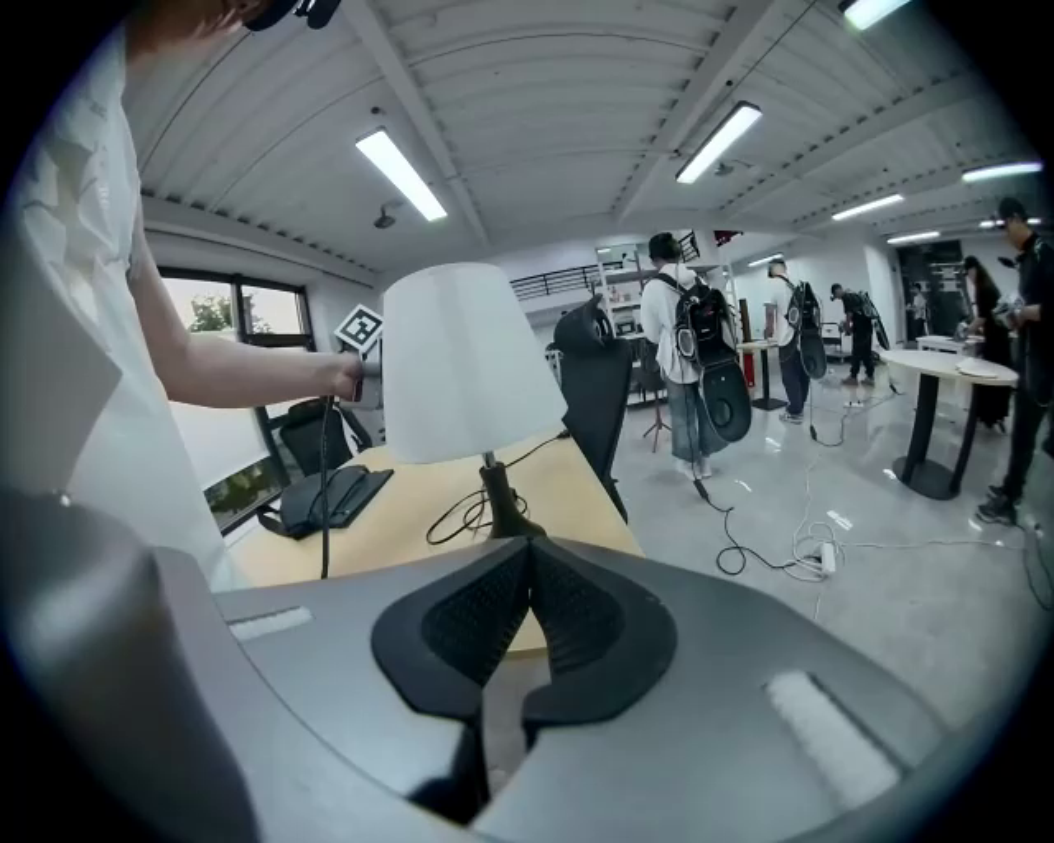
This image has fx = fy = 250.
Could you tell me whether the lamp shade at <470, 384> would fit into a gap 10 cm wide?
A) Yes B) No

B)

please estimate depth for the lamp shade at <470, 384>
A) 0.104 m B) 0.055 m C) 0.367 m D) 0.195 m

D)

